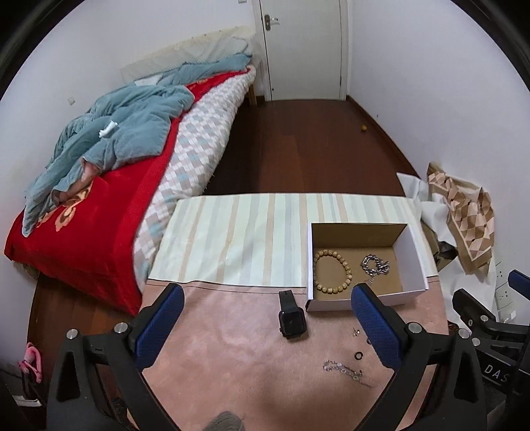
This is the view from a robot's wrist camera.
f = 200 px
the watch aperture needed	3 centimetres.
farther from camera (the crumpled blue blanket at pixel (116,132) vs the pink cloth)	The crumpled blue blanket.
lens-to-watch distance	24 centimetres.
